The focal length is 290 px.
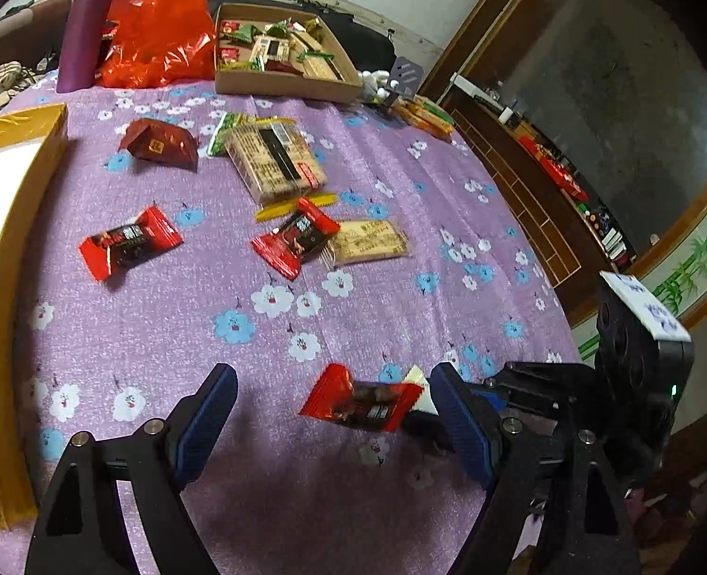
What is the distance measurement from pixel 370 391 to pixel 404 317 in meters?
0.086

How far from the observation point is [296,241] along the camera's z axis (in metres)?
0.187

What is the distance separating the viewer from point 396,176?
1.049ft

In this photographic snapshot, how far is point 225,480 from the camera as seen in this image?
0.103 m

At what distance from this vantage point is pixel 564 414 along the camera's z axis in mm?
133

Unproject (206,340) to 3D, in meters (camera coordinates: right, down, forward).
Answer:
(-0.078, 0.029, 0.138)

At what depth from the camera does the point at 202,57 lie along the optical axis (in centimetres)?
25.3

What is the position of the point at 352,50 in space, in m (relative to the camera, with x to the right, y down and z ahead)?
(0.020, -1.230, 1.135)

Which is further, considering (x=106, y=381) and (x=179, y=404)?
(x=106, y=381)

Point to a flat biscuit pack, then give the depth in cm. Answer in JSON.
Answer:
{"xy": [371, 243], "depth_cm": 22.8}

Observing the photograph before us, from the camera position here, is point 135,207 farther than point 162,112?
No

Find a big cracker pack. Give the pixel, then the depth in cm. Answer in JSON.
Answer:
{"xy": [272, 161], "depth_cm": 20.7}

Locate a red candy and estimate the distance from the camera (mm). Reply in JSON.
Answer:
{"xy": [362, 398], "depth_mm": 137}

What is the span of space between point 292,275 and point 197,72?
1.108 ft

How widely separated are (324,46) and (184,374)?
21.76 inches

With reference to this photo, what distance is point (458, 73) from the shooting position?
116.8 centimetres

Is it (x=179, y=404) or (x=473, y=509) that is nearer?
(x=179, y=404)

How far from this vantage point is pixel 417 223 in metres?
0.287

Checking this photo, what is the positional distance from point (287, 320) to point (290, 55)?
440 mm

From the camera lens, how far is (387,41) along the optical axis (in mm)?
1149
